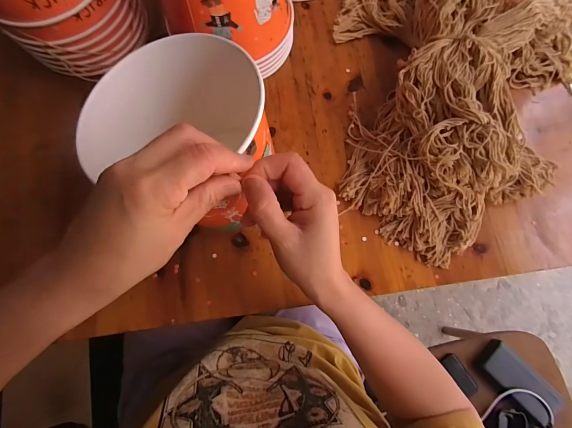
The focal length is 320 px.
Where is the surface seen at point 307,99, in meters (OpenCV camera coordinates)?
(0.031, -0.155, 0.434)

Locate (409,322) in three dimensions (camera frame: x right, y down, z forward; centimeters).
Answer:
(39.7, 34.7, 101.1)

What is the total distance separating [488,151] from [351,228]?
0.560 ft

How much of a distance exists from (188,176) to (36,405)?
680 millimetres

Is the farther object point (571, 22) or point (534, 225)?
point (571, 22)

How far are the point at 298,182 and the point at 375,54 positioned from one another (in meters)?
0.32

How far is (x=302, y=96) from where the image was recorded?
43.5 centimetres

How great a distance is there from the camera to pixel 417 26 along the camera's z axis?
42.4 cm

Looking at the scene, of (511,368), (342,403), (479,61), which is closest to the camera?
(342,403)

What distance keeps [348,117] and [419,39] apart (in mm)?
140

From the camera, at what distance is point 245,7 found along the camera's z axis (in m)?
0.34

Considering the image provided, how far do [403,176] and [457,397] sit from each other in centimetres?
23.6

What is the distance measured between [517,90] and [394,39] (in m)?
0.18

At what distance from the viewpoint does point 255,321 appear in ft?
1.68

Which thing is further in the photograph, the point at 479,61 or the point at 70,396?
the point at 70,396

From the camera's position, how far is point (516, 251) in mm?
381

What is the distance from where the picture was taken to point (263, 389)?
332 mm

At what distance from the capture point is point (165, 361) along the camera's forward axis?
0.50 m

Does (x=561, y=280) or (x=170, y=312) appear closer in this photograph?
(x=170, y=312)

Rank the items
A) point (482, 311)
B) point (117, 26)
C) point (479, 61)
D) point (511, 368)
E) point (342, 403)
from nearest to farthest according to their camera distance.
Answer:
point (342, 403)
point (479, 61)
point (117, 26)
point (511, 368)
point (482, 311)

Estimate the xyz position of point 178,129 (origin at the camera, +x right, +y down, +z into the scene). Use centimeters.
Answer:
(-7.0, -5.6, 21.5)

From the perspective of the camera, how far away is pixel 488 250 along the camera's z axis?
380mm

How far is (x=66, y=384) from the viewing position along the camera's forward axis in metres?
0.64
